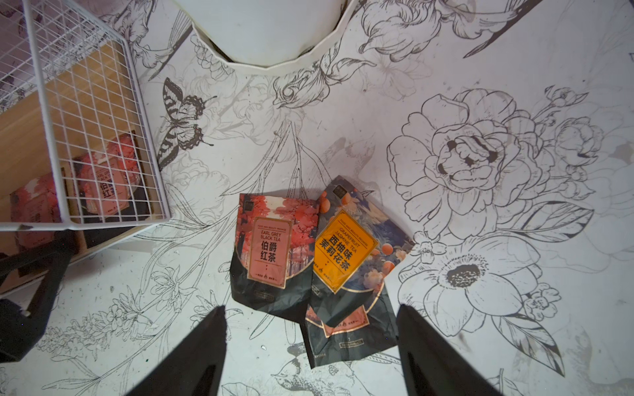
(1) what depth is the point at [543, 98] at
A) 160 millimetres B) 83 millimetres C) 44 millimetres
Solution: A
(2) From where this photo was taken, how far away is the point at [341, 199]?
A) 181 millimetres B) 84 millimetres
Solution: A
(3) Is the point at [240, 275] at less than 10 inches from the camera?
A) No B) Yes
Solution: B
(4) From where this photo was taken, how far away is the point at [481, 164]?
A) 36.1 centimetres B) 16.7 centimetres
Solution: B
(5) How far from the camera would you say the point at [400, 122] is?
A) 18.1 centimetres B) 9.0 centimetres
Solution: A
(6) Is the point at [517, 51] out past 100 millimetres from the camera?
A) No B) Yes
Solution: B
